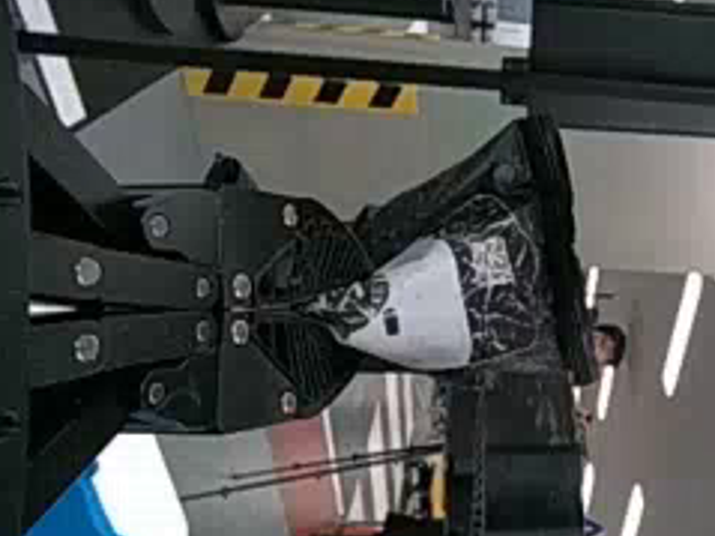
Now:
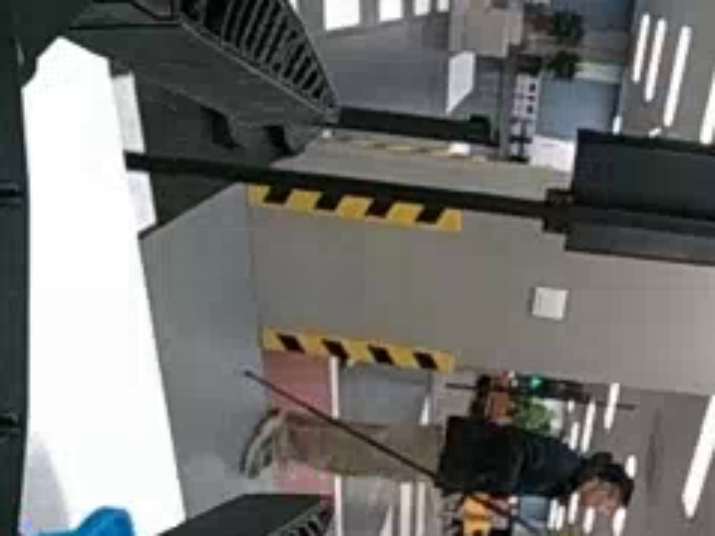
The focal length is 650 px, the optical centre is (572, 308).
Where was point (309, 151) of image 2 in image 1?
[248, 36]
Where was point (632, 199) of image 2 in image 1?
[594, 63]
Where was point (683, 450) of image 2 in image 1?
[661, 333]
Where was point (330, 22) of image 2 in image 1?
out of view
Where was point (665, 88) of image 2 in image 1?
out of view
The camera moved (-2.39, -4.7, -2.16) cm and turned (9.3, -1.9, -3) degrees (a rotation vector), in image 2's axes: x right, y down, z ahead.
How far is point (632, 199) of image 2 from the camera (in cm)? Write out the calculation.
In image 1: (594, 63)
Lens distortion: small
With the camera's turn undone = (594, 63) rotated by (-9.3, 1.9, 3) degrees = (624, 179)
Parallax in y = 179 - 199 = -20 px
Pixels from centre = 179 - 308 = -129 px
Depth = (focal length × move down - pixels from centre × move ahead) / parallax = (650 × (-4.7) - (-129) × (-2.16)) / (-20) = (-3055 - 278.64) / (-20) = -3333.64 / (-20) = 166.7 cm
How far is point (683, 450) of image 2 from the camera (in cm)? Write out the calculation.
In image 1: (661, 333)
Lens distortion: small
With the camera's turn undone = (661, 333) rotated by (-9.3, 1.9, 3) degrees = (681, 446)
Parallax in y = 446 - 450 = -4 px, too small to triangulate
Estimated depth ≈ 599.5 cm
